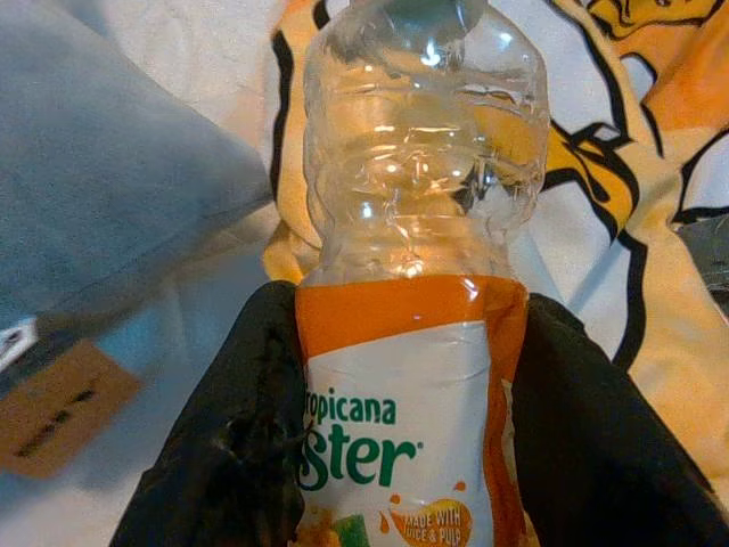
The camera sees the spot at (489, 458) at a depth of 0.07 m.
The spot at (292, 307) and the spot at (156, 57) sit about 0.30 m from each other.
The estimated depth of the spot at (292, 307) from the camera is 0.08 m.
